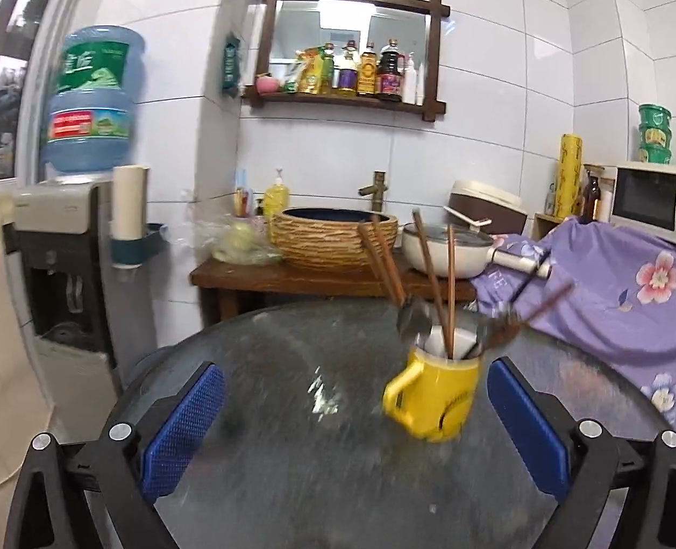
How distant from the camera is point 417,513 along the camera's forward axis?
0.235m

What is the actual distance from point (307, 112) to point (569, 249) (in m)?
1.116

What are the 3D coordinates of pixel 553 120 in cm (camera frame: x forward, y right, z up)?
(116.5, 98.5, 71.1)

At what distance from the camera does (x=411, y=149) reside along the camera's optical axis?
121.2 centimetres

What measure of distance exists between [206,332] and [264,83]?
927 millimetres

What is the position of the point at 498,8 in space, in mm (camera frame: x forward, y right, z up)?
(1003, 711, 1215)

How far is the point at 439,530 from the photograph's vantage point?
21.3cm

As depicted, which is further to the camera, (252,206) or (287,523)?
(252,206)

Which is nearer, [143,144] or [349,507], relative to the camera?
[349,507]

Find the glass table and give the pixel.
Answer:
[271,469]

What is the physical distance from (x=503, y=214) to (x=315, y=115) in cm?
79.1

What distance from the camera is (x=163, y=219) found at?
857mm

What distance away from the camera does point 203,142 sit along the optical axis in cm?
84.5

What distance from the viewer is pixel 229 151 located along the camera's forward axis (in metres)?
1.097

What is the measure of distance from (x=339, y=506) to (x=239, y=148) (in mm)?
1241

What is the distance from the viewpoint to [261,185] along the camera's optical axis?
1236 millimetres

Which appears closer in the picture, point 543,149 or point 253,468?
point 253,468

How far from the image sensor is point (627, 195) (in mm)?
811
